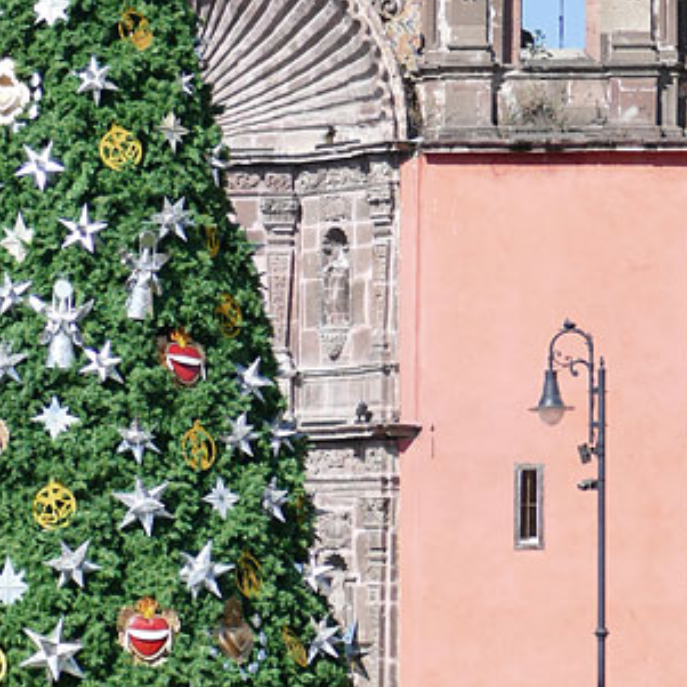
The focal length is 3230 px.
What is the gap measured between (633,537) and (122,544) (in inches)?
550

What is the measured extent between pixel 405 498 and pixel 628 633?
8.73 feet

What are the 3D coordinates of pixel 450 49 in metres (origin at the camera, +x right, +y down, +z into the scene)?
(1.11, -3.04, 33.37)

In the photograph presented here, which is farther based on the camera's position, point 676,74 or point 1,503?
point 676,74

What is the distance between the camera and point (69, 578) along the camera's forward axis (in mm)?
19027

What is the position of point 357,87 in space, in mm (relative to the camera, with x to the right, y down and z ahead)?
(143, -2673, 33744)

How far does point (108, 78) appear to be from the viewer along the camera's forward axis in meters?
19.9

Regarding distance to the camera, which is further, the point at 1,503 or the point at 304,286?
the point at 304,286

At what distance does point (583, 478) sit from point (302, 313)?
369 cm

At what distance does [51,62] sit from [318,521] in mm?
14015

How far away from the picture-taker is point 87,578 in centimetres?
1911

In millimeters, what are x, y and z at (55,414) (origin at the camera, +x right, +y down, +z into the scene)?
(-1719, 423, 19307)

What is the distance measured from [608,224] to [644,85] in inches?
58.9

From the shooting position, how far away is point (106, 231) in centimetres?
1962

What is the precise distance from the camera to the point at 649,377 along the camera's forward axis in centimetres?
3263

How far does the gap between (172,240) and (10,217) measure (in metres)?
1.00

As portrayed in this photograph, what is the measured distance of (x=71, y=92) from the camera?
1979 centimetres

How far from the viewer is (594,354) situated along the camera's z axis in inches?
1288

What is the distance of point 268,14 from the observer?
3391 cm

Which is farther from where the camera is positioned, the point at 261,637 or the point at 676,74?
the point at 676,74

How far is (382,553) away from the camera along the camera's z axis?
108 feet
